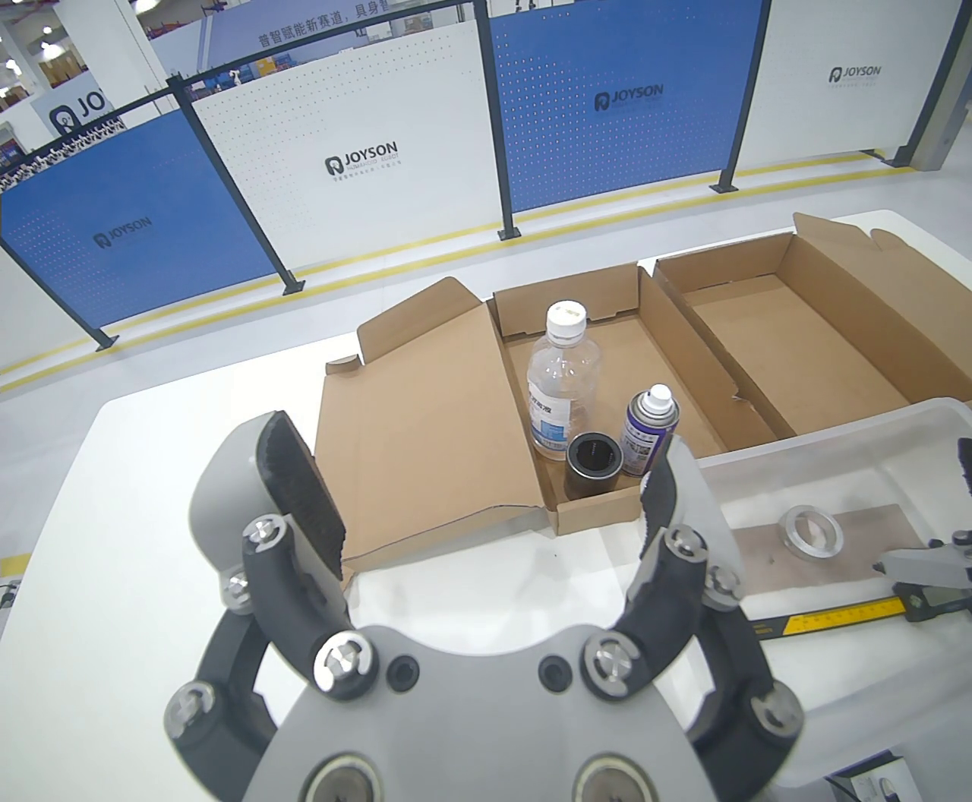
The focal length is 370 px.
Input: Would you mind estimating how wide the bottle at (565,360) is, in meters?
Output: 0.061m.
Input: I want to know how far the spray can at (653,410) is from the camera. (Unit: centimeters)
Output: 30.4cm.
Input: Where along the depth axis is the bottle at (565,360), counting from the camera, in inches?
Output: 11.7in.
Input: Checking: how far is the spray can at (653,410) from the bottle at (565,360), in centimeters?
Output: 8.6cm.
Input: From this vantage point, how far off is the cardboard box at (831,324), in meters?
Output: 0.457m.
